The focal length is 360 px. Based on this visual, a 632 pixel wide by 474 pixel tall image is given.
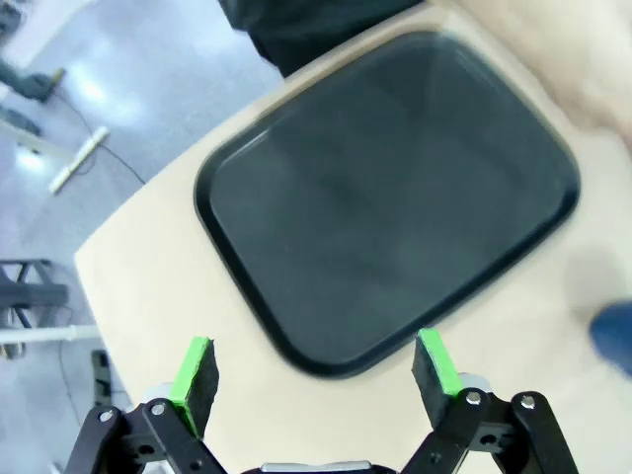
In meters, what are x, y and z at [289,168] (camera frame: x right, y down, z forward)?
(-0.025, -0.073, 0.345)

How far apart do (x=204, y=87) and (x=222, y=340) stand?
1.43 metres

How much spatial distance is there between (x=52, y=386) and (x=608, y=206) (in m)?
2.17

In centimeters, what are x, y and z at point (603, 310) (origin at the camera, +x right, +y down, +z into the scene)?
(27.1, 6.4, 25.3)

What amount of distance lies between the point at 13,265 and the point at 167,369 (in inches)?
69.91

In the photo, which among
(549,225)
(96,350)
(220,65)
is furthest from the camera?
(220,65)

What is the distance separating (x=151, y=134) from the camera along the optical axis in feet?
4.85

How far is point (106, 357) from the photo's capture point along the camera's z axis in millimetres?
1336

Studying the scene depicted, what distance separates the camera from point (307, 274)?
1.064 ft

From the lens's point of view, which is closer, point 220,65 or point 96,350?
point 96,350

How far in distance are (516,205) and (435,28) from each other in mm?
217

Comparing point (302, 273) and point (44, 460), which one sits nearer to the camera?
point (302, 273)

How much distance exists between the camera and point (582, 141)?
0.954 ft

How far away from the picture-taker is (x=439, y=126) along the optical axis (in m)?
0.32

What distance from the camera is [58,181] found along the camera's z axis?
1.54m

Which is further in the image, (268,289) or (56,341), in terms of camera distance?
(56,341)

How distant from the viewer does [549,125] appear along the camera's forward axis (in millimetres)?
301

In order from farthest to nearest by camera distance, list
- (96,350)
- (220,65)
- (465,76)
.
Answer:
(220,65)
(96,350)
(465,76)

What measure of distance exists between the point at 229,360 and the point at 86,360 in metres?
1.49

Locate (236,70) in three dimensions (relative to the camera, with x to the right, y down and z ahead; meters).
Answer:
(-0.348, -0.761, 1.433)

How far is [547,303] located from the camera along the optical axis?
27.6 cm

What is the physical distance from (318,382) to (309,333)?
0.05m

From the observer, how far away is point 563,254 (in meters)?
0.28
